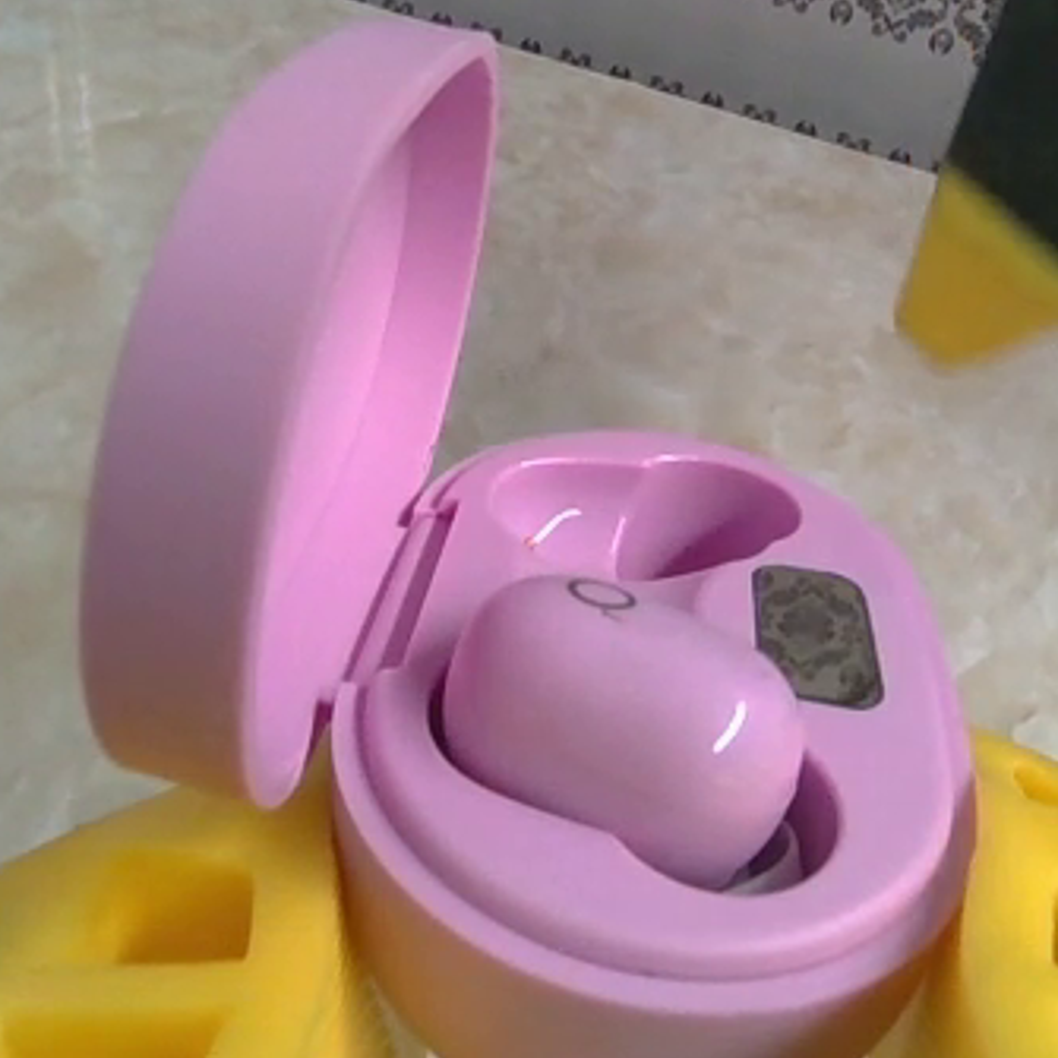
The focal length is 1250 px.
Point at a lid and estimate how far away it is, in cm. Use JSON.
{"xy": [276, 405], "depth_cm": 5.5}
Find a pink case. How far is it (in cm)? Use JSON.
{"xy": [276, 342], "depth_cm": 5.4}
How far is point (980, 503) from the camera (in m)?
0.468
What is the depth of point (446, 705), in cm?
7.2
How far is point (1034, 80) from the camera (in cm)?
19.9
